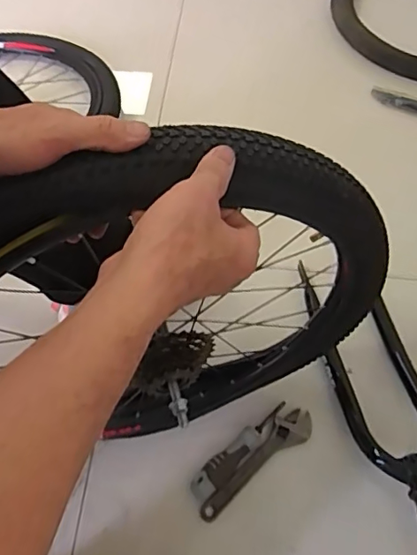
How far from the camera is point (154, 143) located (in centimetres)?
37.8

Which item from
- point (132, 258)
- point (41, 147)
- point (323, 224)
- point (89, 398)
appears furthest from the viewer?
point (323, 224)

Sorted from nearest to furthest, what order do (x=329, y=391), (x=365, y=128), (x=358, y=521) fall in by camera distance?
1. (x=358, y=521)
2. (x=329, y=391)
3. (x=365, y=128)

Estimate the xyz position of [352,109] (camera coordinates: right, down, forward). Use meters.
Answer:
(0.298, -0.351, 1.082)

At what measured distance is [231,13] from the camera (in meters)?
1.24

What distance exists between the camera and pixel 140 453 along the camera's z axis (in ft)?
2.55

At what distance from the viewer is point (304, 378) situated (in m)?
0.79

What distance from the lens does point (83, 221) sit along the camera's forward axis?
398mm

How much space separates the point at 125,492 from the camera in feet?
2.49

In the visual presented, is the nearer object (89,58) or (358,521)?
(358,521)

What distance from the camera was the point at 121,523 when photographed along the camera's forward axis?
2.433 ft

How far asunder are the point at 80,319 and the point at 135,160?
0.14 meters

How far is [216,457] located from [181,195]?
506mm

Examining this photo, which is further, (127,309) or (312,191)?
(312,191)

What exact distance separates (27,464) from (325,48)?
1144 millimetres

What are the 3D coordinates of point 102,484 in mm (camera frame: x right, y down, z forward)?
(-142, 272, 763)

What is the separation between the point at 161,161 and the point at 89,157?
0.166 ft

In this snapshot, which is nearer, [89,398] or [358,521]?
[89,398]

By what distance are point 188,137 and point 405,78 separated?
2.803 ft

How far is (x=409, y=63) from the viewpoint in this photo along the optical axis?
3.483 feet

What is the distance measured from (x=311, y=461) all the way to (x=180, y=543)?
197mm

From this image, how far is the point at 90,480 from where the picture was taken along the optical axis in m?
0.76

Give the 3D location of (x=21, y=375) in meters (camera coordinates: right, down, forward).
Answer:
(-0.089, 0.045, 0.262)
